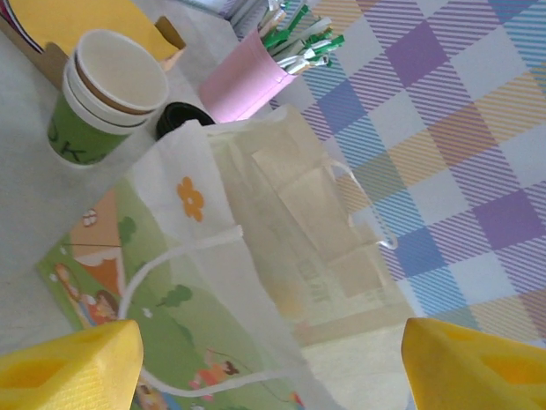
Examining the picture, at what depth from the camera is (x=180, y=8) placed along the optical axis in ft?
2.29

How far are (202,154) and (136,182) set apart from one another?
0.06 meters

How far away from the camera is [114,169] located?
0.43 meters

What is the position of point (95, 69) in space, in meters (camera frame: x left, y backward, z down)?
(0.156, -0.299, -0.119)

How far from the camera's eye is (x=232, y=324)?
216 millimetres

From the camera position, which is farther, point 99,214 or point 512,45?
point 512,45

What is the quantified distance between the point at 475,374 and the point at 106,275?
0.26 meters

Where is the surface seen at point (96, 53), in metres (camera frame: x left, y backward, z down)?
(0.159, -0.307, -0.137)

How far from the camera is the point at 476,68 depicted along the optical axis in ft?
2.00

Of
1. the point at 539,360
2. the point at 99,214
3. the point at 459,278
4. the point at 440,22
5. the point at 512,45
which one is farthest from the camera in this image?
the point at 459,278

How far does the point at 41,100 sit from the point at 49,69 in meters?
0.04

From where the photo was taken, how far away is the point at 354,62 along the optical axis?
729mm

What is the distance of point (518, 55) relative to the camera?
1.888 ft

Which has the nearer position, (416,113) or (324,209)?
(324,209)

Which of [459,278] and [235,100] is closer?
[235,100]

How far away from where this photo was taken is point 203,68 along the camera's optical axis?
0.66m

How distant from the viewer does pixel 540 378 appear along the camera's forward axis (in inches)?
2.58

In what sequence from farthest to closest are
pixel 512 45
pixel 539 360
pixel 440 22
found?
pixel 440 22 → pixel 512 45 → pixel 539 360

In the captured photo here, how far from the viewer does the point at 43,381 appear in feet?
0.23

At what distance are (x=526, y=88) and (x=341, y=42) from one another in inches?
12.68

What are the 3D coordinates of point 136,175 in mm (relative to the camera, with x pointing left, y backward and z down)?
(84, -212, -19)

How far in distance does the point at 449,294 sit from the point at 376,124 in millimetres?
380

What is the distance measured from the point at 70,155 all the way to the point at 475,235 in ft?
2.24
